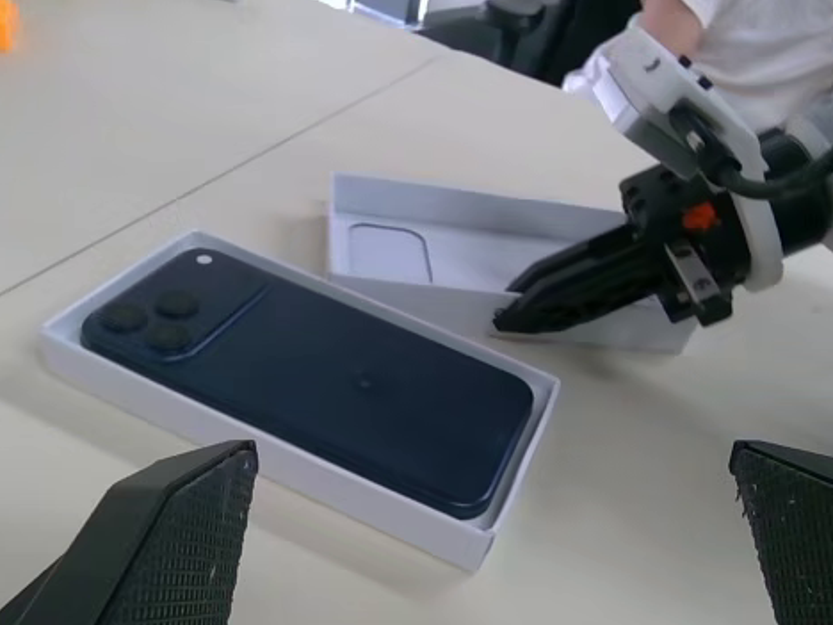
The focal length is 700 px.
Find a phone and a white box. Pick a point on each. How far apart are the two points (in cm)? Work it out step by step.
Phone: pixel (367, 394), depth ~ 24.8 cm
White box: pixel (461, 542), depth ~ 21.9 cm
Gap in the image plane ~ 5.7 cm
Depth gap = 24.8 - 21.9 = 2.9 cm
Total distance = sqrt(gap in the image plane**2 + depth gap**2) = sqrt(5.7**2 + 2.9**2) = 6.4 cm
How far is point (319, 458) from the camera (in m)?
0.221
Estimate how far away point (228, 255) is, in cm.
28.6
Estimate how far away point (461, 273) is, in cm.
34.5
